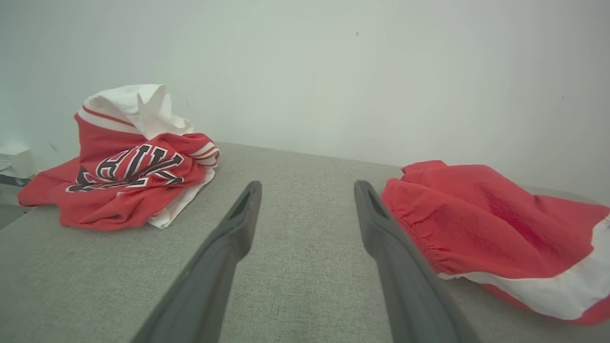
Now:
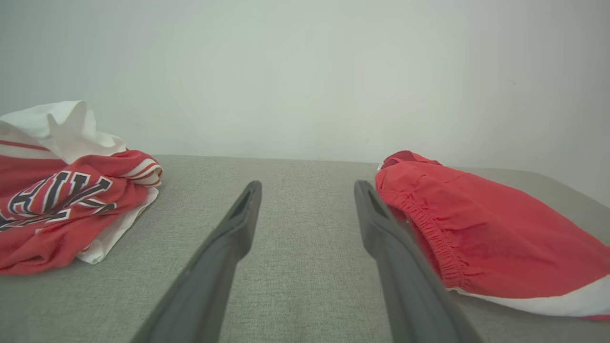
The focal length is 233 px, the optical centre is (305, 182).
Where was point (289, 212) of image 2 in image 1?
[332, 205]
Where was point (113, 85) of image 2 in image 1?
[174, 73]
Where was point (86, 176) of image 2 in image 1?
[164, 151]
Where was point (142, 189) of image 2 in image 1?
[202, 168]
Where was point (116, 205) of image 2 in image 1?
[183, 179]
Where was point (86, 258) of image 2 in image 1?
[154, 223]
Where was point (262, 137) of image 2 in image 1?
[303, 133]
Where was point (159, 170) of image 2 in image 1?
[217, 154]
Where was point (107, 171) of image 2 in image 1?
[180, 149]
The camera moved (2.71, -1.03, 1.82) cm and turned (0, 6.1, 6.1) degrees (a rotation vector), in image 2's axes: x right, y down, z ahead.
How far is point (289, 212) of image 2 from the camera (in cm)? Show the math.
Match in image 1: (332, 205)
Lens distortion: small
Without the rotation = (332, 205) rotated by (0, -6.1, -6.1) degrees = (309, 203)
Disparity in x = 309 - 289 = 20 px
Pixels from centre = 309 - 305 = 4 px
Depth = (focal length * move right - pixels from centre * move ahead) / disparity = (233 * 2.71 - 4 * 1.82) / 20 = (631.43 - 7.28) / 20 = 624.15 / 20 = 31.2 cm
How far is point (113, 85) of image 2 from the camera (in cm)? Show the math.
Match in image 1: (174, 73)
Lens distortion: too large to triangulate
Depth ≈ 52.6 cm
